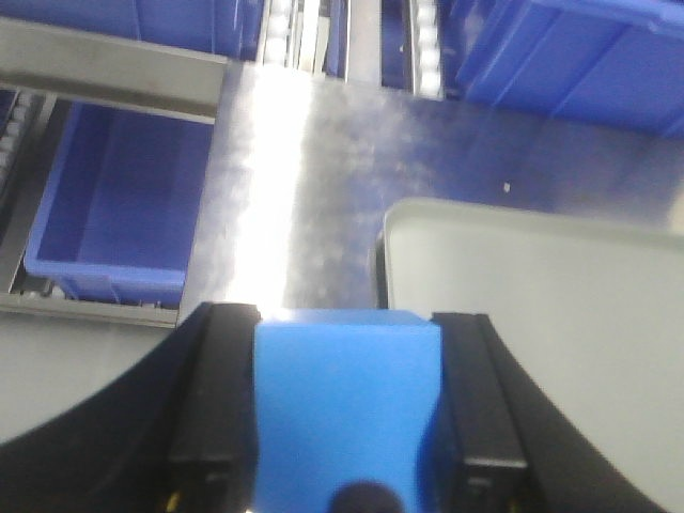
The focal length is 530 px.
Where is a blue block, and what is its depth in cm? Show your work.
Position in the image: (347, 417)
Edge pixels: (346, 484), (349, 310)
Size in pixels = sqrt((349 - 346)^2 + (484 - 310)^2) = 174 px
True size: about 3.2 cm
Distance from the camera = focal length * true size / size in pixels = 530 * 3.2 / 174 = 9.7 cm
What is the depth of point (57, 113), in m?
1.15
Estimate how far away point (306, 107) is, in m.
0.46
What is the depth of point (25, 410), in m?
1.00
